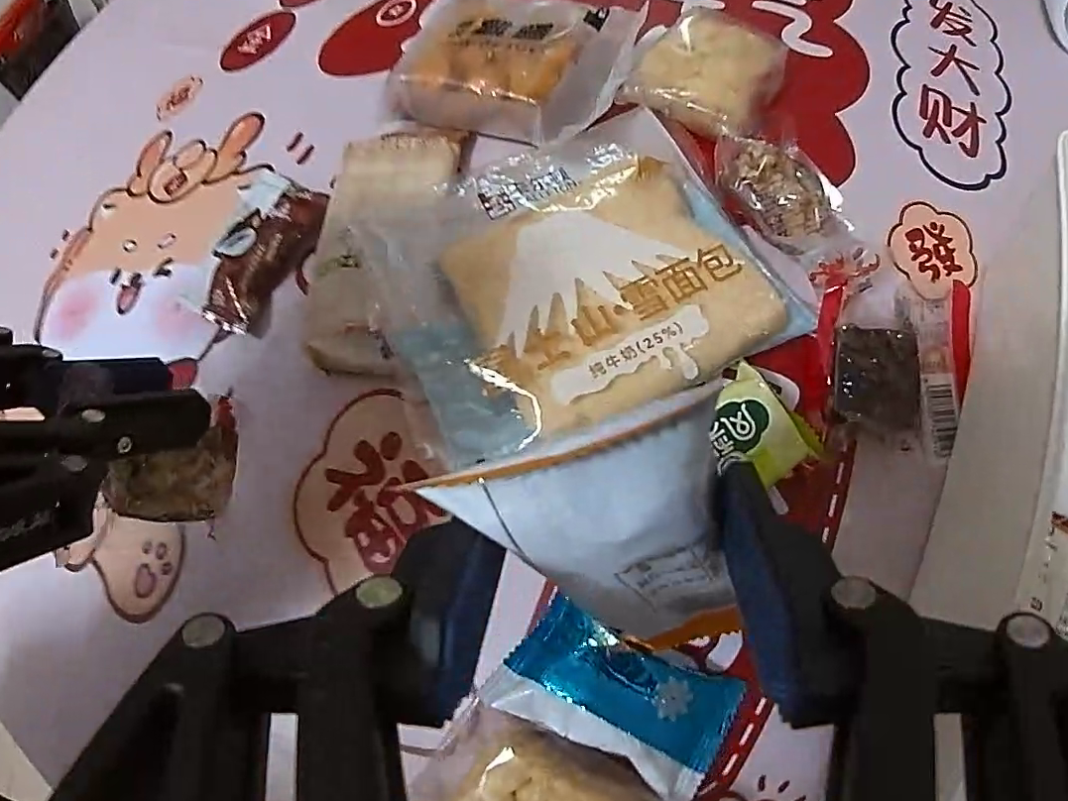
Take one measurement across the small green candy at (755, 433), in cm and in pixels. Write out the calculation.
Physical size ≈ 3.9 cm
Endpoints: (720, 391), (788, 474)
Size in the image = sqrt((788 - 720)^2 + (474 - 391)^2) = 107 px
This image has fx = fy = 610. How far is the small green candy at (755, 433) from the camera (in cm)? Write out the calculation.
Distance from the camera = focal length * physical size / size in the image = 610 * 3.9 / 107 = 22.2 cm
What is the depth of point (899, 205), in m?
0.27
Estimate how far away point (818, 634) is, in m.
0.07
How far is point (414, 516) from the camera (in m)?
0.21
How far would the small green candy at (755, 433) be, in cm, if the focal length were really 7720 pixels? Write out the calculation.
Distance from the camera = focal length * physical size / size in the image = 7720 * 3.9 / 107 = 281.4 cm
